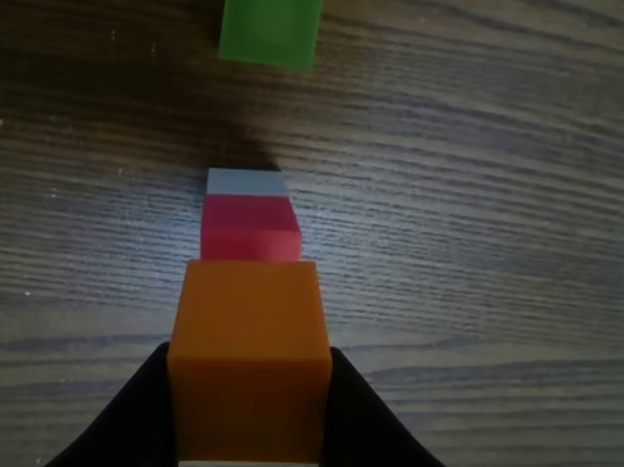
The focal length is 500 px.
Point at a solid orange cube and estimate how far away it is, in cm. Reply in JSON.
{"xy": [249, 330], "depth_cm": 8.5}
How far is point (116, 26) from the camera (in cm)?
15.6
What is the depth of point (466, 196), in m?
0.181
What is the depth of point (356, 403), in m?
0.073
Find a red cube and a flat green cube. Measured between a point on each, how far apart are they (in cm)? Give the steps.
Red cube: pixel (252, 235), depth ≈ 12.3 cm
Flat green cube: pixel (273, 11), depth ≈ 13.1 cm
Offset across the image ≈ 5.9 cm
Depth offset = 13.1 - 12.3 = 0.8 cm
Total distance = sqrt(offset across the image^2 + depth offset^2) = sqrt(5.9^2 + 0.8^2) = 6.0 cm
